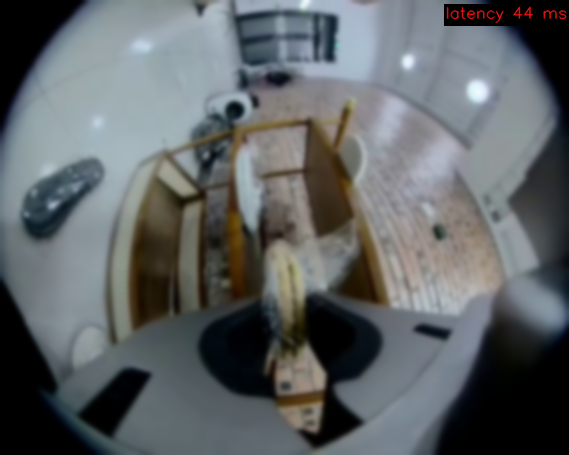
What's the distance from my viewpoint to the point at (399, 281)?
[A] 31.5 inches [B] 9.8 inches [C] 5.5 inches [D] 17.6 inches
[D] 17.6 inches
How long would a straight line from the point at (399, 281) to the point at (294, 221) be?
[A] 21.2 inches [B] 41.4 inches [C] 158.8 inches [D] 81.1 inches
[A] 21.2 inches
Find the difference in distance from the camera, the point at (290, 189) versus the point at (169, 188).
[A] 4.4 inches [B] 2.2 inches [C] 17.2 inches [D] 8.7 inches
[D] 8.7 inches
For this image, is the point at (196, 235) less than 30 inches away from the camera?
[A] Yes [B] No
[A] Yes
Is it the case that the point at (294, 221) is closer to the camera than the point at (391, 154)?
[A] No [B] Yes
[B] Yes
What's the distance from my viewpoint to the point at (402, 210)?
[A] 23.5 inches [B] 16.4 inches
[A] 23.5 inches
